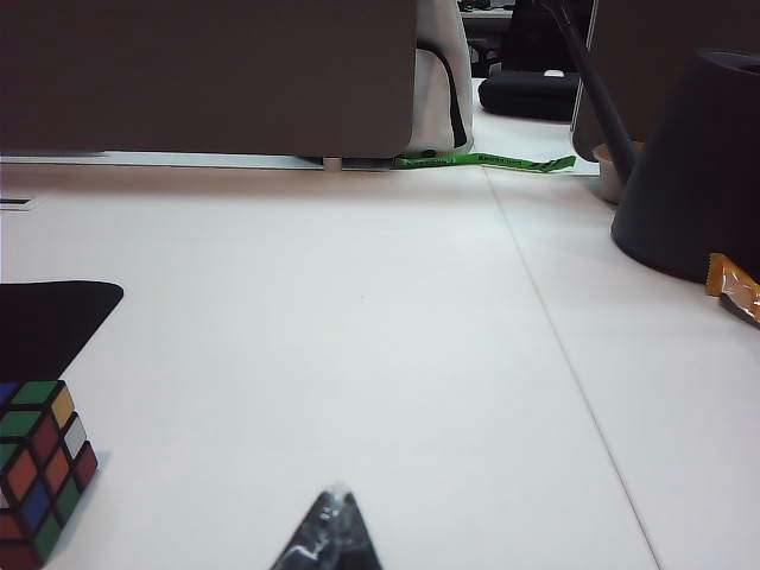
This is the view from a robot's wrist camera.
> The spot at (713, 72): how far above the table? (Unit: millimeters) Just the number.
164
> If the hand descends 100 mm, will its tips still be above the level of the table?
Yes
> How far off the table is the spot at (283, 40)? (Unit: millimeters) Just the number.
156
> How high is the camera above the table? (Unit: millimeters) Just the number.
227
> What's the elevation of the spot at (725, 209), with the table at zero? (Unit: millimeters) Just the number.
67
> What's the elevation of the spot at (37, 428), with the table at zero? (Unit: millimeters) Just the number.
53
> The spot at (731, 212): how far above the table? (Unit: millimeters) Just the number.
65
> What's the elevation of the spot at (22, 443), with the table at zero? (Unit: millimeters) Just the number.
54
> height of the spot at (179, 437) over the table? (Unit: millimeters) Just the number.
0
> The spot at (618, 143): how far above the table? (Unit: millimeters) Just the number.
78
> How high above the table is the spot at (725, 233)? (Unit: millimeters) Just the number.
49
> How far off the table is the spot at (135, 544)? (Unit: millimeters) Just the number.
0
